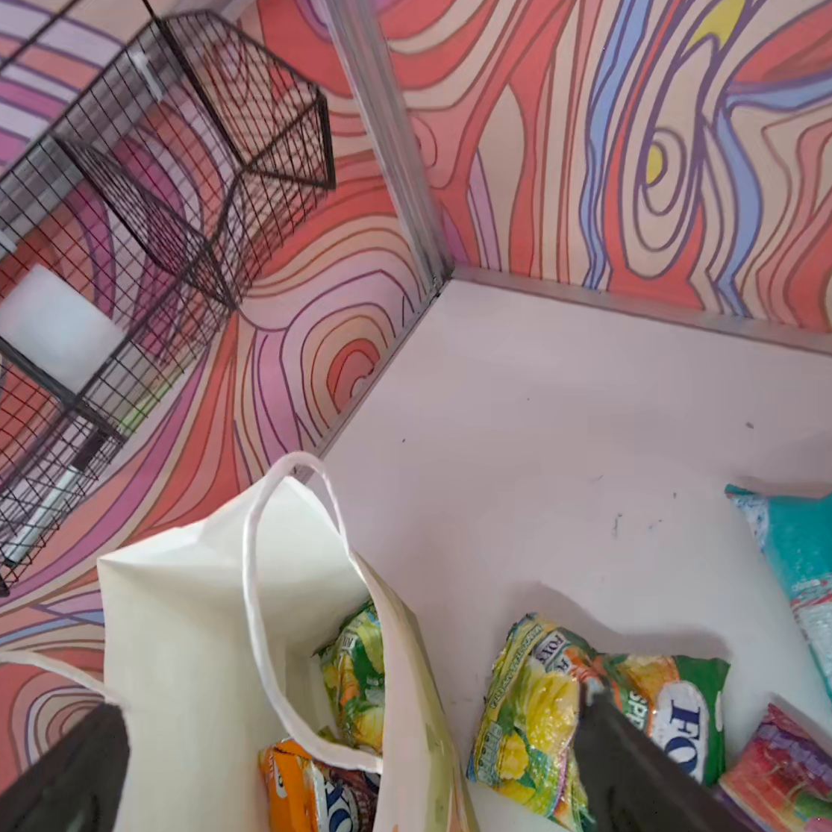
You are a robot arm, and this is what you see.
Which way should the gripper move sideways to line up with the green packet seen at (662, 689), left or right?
right
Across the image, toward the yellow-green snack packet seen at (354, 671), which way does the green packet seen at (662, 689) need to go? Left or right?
left
